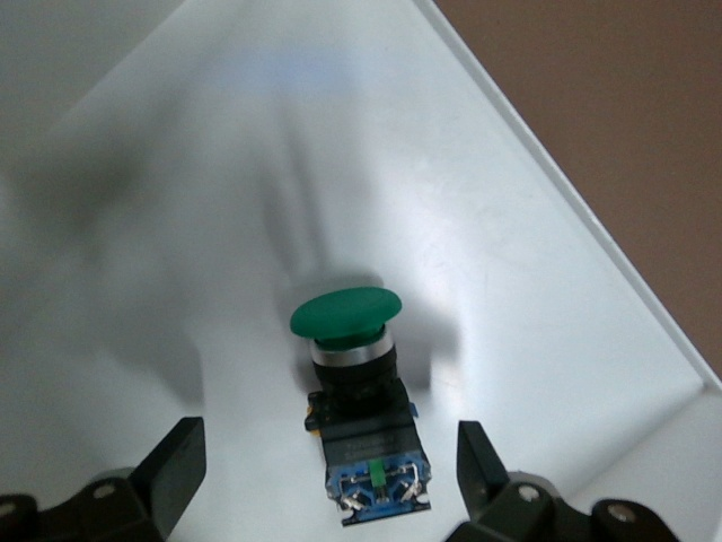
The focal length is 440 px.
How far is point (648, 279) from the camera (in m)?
0.184
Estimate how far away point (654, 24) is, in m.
0.171
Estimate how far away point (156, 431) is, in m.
0.174
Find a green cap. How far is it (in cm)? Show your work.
Position in the image: (346, 318)
Endpoints: (294, 332), (401, 305)
Apparent size = √((401 − 294)² + (332 − 305)²) = 110 px
Real size ≈ 3.7 cm
Distance from the camera = focal length × real size ÷ apparent size = 440 × 3.7 ÷ 110 = 14.8 cm
